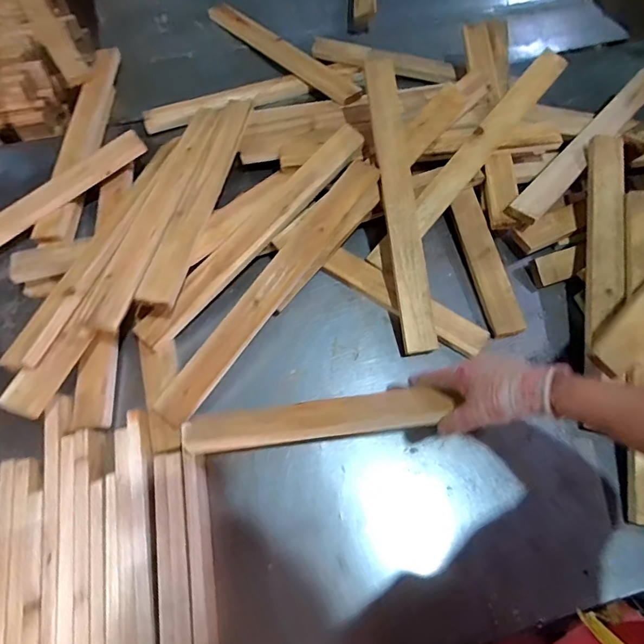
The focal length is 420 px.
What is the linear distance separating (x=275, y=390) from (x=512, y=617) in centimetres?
42.7

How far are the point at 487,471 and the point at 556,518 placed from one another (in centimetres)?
10.9

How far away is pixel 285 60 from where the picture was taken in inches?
36.94

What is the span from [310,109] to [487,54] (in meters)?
0.40

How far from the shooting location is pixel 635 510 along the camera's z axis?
57.2 cm

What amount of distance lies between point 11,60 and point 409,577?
4.265ft

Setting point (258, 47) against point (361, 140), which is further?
point (258, 47)

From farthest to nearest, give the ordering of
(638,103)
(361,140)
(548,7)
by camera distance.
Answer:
(548,7)
(638,103)
(361,140)

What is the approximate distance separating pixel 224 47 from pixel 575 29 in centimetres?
91.6

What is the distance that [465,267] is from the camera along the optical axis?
748 mm

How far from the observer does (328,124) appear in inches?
32.53

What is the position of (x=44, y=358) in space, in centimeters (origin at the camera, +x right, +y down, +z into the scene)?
(-36.4, 4.8, 54.6)

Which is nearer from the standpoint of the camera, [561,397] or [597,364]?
[561,397]

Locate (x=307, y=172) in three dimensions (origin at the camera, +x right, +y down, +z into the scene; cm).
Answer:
(-2.6, -26.4, 73.8)

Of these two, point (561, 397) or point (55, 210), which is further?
point (55, 210)

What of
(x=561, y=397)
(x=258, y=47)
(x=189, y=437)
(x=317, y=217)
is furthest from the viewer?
(x=258, y=47)

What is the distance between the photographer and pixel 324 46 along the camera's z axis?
0.95 metres

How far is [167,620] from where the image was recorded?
1.563 feet

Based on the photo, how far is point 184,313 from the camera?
0.65 metres

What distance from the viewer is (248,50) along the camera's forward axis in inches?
38.57

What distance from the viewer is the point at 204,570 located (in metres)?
0.51

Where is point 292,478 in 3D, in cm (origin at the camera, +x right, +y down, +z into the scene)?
(-4.1, 22.2, 59.0)

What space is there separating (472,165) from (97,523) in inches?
31.53
